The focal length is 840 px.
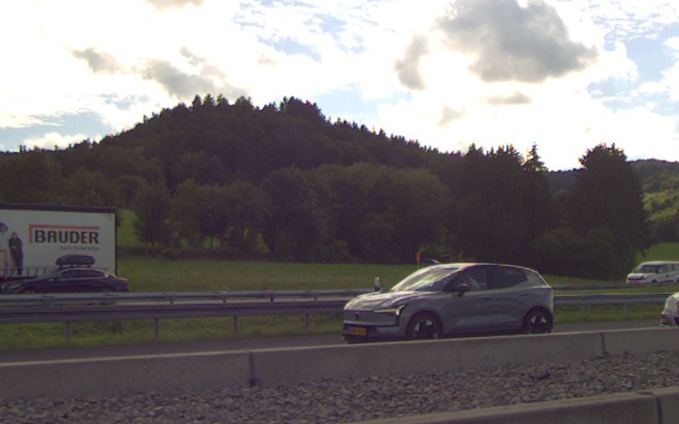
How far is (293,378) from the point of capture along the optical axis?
5583mm

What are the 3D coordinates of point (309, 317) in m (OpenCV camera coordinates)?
(-0.87, 2.89, 23.95)

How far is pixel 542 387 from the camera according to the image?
17.2ft

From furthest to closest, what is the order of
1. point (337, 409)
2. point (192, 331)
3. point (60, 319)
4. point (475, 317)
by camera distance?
point (192, 331), point (60, 319), point (475, 317), point (337, 409)

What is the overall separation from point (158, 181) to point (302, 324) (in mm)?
60081

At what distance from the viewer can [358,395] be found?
5.09m

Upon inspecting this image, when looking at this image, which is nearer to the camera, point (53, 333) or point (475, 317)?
point (475, 317)

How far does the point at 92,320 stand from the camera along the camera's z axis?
20.3 metres

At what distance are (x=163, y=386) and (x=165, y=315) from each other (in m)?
17.6

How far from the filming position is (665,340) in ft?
26.6

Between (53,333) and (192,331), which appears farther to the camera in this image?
(192,331)

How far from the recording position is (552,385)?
5383 mm

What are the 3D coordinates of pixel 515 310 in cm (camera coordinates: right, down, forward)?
(318, 174, 1560)

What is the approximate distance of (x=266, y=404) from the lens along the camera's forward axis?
15.1ft

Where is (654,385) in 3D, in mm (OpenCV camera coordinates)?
(1938, 1032, 5332)

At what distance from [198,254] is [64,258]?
3922 centimetres

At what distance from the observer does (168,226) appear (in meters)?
77.2

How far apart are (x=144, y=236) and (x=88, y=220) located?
2778 millimetres

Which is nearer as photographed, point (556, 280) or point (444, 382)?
point (444, 382)

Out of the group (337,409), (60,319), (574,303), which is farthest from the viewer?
(60,319)

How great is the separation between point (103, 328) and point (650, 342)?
44.4ft

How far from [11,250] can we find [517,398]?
31601 millimetres

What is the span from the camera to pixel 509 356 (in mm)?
6985
